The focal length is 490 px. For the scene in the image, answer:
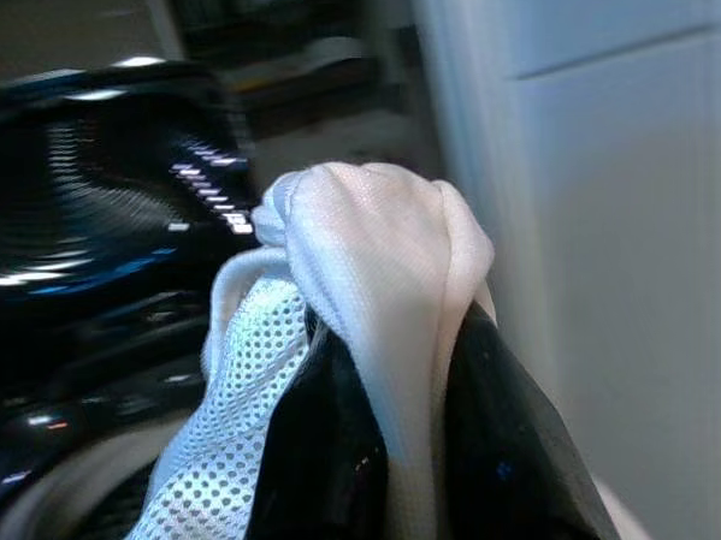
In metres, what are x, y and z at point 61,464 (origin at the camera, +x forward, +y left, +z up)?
(0.677, 0.416, -0.272)

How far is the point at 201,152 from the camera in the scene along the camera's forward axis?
2.211 feet

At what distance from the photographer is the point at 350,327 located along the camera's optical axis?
0.063 m

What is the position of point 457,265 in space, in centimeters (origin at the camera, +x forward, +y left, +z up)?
(7.9, -1.6, 0.1)

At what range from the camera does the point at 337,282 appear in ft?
0.222

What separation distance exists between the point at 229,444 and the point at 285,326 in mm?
28

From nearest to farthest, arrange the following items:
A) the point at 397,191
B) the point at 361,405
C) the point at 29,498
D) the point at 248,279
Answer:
the point at 361,405
the point at 397,191
the point at 248,279
the point at 29,498

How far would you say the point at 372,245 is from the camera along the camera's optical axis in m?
0.072

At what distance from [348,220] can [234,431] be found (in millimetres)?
58

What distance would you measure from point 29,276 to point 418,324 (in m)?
0.736

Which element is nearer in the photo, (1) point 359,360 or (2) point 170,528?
(1) point 359,360

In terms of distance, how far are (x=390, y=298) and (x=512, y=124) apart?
347mm

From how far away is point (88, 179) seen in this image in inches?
25.45

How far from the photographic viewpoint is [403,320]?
65mm

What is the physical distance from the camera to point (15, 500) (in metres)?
0.616

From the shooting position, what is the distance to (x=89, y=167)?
0.645 metres

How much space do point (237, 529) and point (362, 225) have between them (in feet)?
0.191

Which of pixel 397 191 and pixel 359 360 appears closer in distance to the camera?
pixel 359 360

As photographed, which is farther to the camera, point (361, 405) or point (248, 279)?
point (248, 279)

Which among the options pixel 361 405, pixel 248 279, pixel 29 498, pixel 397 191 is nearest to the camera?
pixel 361 405

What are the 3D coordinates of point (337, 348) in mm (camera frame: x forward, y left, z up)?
(64, 3, -10)

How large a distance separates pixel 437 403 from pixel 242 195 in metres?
0.665

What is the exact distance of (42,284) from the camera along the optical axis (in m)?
0.655
